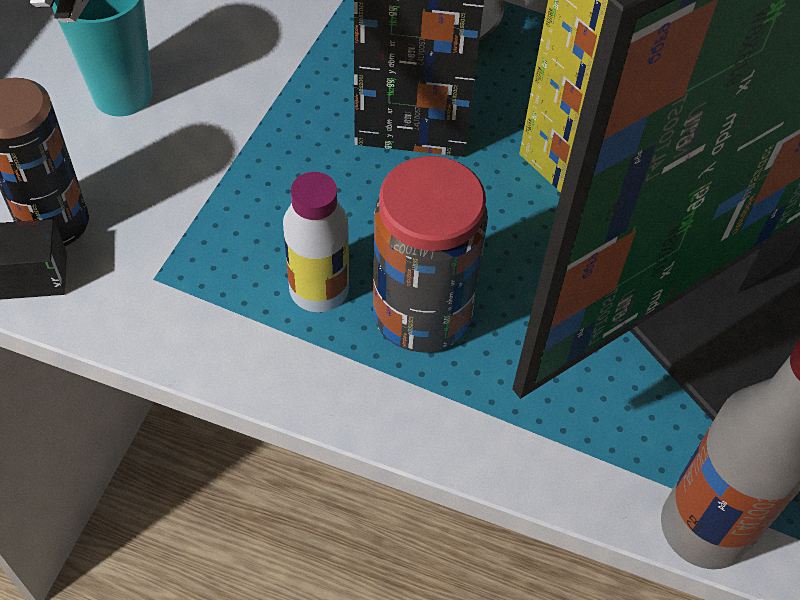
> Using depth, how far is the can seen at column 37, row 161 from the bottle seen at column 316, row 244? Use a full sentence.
Measured in 3D, the distance from the can seen at column 37, row 161 to the bottle seen at column 316, row 244 is 19.7 centimeters.
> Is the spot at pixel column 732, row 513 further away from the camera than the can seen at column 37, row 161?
no
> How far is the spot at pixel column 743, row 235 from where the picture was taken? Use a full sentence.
The spot at pixel column 743, row 235 has a depth from the camera of 69.3 centimeters.
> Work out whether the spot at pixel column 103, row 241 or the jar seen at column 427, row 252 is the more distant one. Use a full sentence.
Measured from the camera, the farther of the spot at pixel column 103, row 241 and the jar seen at column 427, row 252 is the spot at pixel column 103, row 241.
